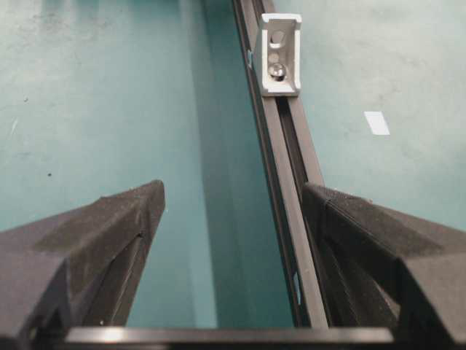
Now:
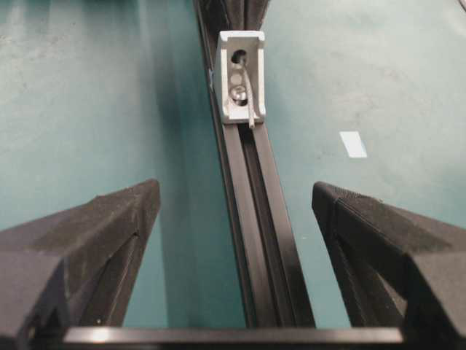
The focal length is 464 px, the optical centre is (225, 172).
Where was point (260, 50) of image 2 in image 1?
[297, 31]
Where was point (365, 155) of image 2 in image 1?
[387, 133]
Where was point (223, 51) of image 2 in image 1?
[264, 31]
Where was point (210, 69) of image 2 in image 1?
[250, 50]
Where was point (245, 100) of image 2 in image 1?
[282, 76]
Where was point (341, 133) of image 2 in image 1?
[366, 113]
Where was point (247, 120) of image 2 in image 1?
[284, 94]
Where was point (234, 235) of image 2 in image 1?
[273, 192]
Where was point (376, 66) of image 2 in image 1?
[398, 54]
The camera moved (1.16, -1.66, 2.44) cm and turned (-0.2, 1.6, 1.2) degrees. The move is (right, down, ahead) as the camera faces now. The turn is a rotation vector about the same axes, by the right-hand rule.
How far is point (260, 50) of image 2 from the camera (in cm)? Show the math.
In image 1: (297, 31)
Lens distortion: small
Corrected for the turn = (297, 31) rotated by (0.2, -1.6, -1.2) degrees = (281, 28)
Parallax in y = 28 − 50 = -22 px
Pixels from centre = 28 − 172 = -144 px
Depth = (focal length × move down − pixels from centre × move ahead) ÷ parallax = (464 × (-1.66) − (-144) × 2.44) ÷ (-22) = (-770.24 − (-351.36)) ÷ (-22) = -418.88 ÷ (-22) = 19.0 cm
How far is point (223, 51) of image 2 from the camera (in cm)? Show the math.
In image 1: (264, 31)
Lens distortion: small
Corrected for the turn = (264, 31) rotated by (0.2, -1.6, -1.2) degrees = (248, 29)
Parallax in x = 248 − 223 = 25 px
Pixels from centre = 248 − 225 = 23 px
Depth = (focal length × move right − pixels from centre × move ahead) ÷ parallax = (464 × 1.16 − 23 × 2.44) ÷ 25 = (538.24 − 56.12) ÷ 25 = 482.12 ÷ 25 = 19.3 cm
